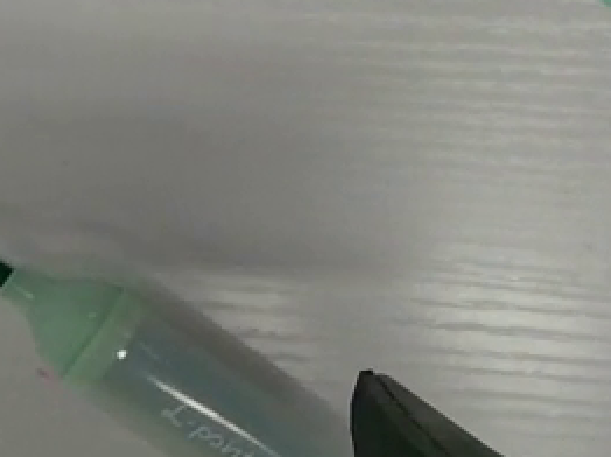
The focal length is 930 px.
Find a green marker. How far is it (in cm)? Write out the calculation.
Location: (185, 404)
Edge pixels: (154, 444), (231, 335)
Size in the image = sqrt((231 - 154)^2 + (444 - 335)^2) = 133 px
Physical size ≈ 2.8 cm
Distance from the camera = focal length * physical size / size in the image = 930 * 2.8 / 133 = 19.6 cm
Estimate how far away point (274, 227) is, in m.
0.177
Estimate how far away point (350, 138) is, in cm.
17.0
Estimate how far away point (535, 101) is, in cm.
16.4
